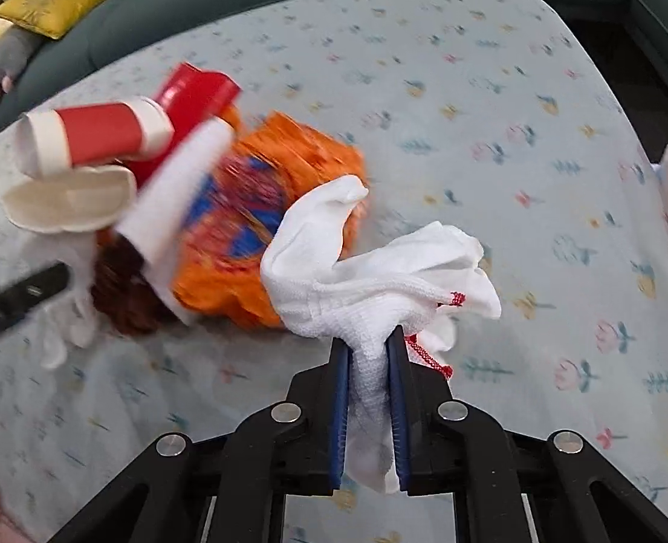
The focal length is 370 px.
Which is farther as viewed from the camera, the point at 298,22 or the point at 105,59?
the point at 105,59

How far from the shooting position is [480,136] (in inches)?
8.38

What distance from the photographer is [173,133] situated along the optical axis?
8.10 inches

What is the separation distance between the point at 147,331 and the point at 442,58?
28.8cm

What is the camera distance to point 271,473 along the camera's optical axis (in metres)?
0.064

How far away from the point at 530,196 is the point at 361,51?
0.629 feet

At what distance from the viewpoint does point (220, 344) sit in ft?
0.657

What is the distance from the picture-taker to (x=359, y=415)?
0.116 m

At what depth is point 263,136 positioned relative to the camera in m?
0.212

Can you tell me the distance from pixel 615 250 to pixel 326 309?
0.537 ft

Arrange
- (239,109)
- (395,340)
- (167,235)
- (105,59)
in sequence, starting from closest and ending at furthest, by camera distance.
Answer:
1. (395,340)
2. (167,235)
3. (239,109)
4. (105,59)

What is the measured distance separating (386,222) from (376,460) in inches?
5.02

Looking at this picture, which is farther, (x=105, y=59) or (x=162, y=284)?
(x=105, y=59)

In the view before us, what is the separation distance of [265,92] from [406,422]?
28.2 centimetres

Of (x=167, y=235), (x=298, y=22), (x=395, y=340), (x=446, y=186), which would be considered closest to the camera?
(x=395, y=340)

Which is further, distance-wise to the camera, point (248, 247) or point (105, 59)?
point (105, 59)

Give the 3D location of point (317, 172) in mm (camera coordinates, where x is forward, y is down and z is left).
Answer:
(191, -52, 9)

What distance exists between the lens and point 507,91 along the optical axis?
223mm

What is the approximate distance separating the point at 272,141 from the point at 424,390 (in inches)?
6.66

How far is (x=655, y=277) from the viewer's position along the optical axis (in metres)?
0.149

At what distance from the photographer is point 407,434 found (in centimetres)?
7.5

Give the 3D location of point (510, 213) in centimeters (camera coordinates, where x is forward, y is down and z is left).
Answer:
(18.8, -3.1, -9.7)

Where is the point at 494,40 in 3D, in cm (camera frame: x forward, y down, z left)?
(24.9, -19.2, -13.1)
